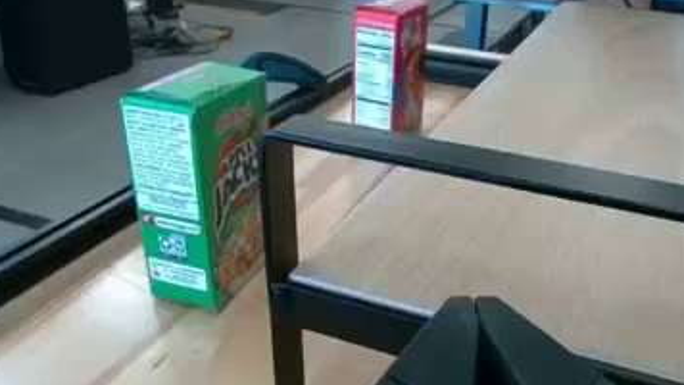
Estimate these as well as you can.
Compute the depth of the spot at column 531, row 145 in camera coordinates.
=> Roughly 205 millimeters from the viewpoint.
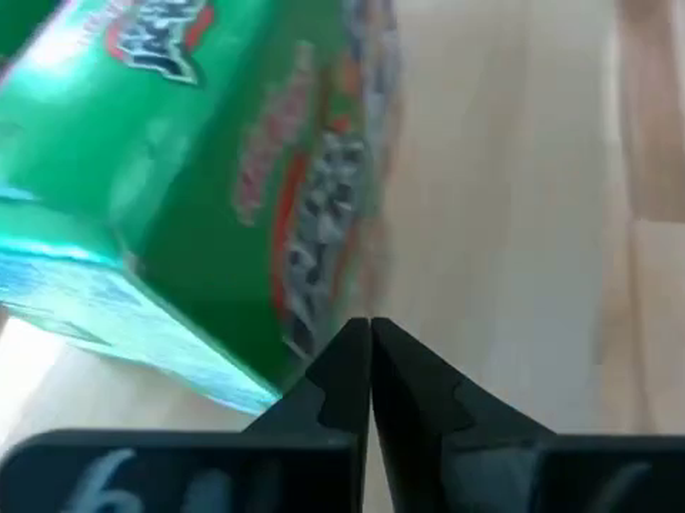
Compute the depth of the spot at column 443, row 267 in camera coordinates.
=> Roughly 173 millimeters from the viewpoint.
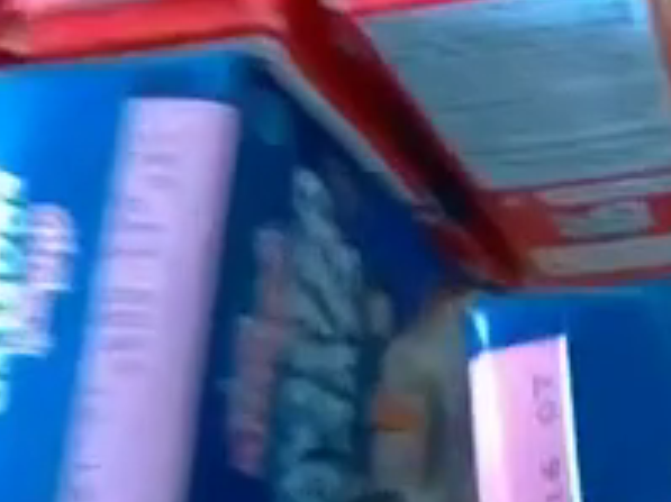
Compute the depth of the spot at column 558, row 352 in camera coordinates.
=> Roughly 99 millimeters from the viewpoint.
